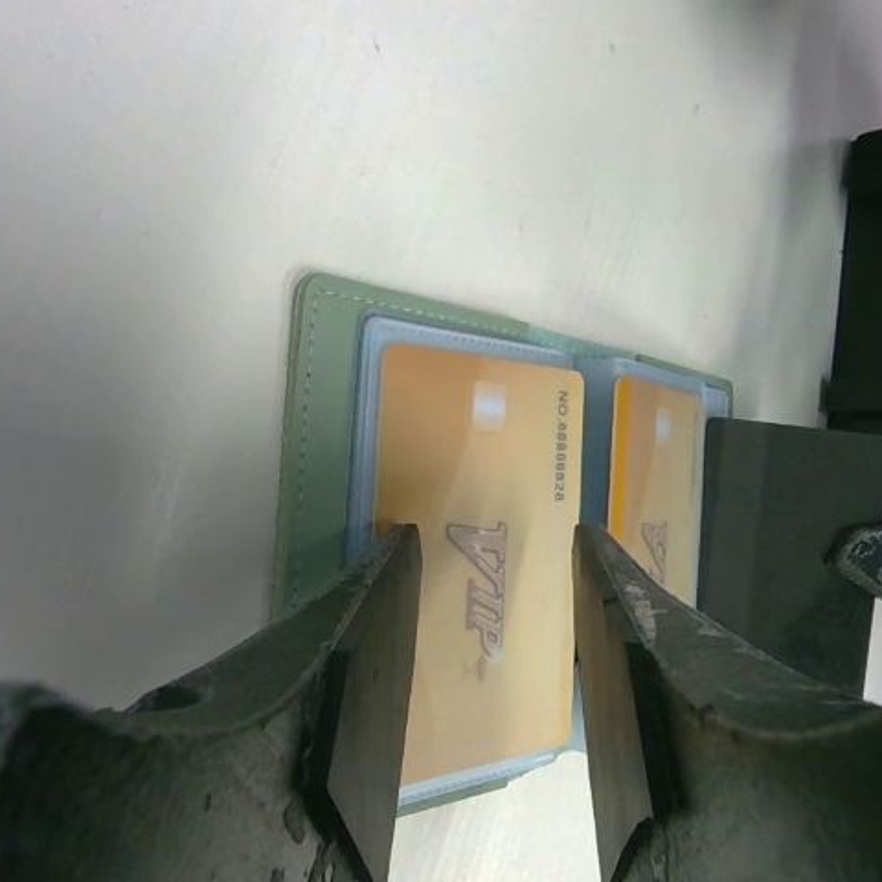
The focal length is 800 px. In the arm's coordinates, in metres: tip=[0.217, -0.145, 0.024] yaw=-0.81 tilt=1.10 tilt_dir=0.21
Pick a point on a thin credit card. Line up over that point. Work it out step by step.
Thin credit card: pixel (482, 414)
Where the gripper would land: (444, 536)
Gap right in the picture ≈ 0.011 m
Gap up in the picture ≈ 0.024 m
Picture right, in the arm's axes = (cos(yaw), sin(yaw)) = (cos(-0.81), sin(-0.81)) = (0.689, -0.724)
Picture up, in the arm's axes = (-sin(yaw), cos(yaw)) = (0.724, 0.689)
Move = gap right * picture right + gap up * picture up = 0.011 * (0.689, -0.724) + 0.024 * (0.724, 0.689) = (0.025, 0.009) m
Target = tip + move = (0.217, -0.145) + (0.025, 0.009) = (0.242, -0.136) m
Distance to move = sqrt(0.025^2 + 0.009^2) = 0.027 m
Already lined up (within 0.02 m)? 0.027 >= 0.02, so no
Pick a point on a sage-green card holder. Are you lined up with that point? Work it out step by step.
Sage-green card holder: pixel (337, 302)
Where the gripper would land: (444, 536)
Gap right in the picture ≈ -0.022 m
Gap up in the picture ≈ 0.045 m
Picture right, in the arm's axes = (cos(yaw), sin(yaw)) = (cos(-0.81), sin(-0.81)) = (0.689, -0.724)
Picture up, in the arm's axes = (-sin(yaw), cos(yaw)) = (0.724, 0.689)
Move = gap right * picture right + gap up * picture up = -0.022 * (0.689, -0.724) + 0.045 * (0.724, 0.689) = (0.017, 0.047) m
Target = tip + move = (0.217, -0.145) + (0.017, 0.047) = (0.234, -0.098) m
Distance to move = sqrt(0.017^2 + 0.047^2) = 0.050 m
Lined up (within 0.02 m)? 0.050 >= 0.02, so no
